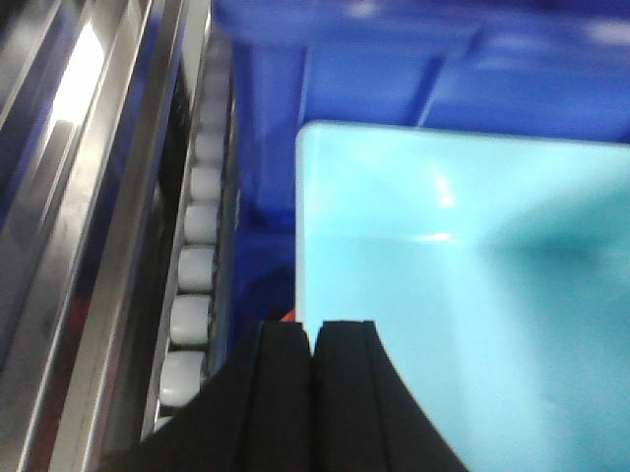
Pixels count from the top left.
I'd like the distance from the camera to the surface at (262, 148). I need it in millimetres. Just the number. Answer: 323
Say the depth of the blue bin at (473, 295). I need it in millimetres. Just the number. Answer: 324
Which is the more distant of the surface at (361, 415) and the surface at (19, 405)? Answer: surface at (19, 405)
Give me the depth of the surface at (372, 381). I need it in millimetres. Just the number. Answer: 90
